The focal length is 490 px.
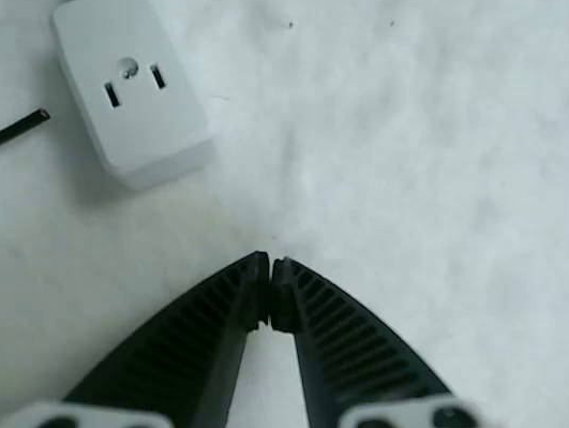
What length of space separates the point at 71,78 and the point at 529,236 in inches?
5.33

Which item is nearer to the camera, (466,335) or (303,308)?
(303,308)

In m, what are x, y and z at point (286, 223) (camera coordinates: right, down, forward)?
(0.001, 0.003, 0.142)

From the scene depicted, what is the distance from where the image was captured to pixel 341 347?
95mm

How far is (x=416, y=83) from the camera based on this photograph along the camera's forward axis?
0.146m

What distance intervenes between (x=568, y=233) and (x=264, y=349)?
95mm

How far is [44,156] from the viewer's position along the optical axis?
0.142 meters

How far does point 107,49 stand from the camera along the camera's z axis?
0.414 feet

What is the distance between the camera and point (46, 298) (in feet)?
0.454

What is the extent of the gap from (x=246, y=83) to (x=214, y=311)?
7.2 centimetres

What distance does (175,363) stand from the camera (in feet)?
0.294

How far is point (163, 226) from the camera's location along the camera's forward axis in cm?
14.1

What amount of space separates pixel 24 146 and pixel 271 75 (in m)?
0.076

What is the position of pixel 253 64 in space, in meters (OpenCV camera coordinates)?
(-0.009, -0.045, 0.146)

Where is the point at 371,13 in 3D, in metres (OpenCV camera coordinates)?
(0.027, -0.062, 0.148)

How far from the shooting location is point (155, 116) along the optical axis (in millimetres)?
124

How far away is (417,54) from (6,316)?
0.142 m

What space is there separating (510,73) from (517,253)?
54 millimetres

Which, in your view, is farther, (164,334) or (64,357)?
(64,357)

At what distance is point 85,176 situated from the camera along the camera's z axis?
0.466 ft

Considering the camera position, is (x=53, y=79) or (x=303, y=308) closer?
(x=303, y=308)
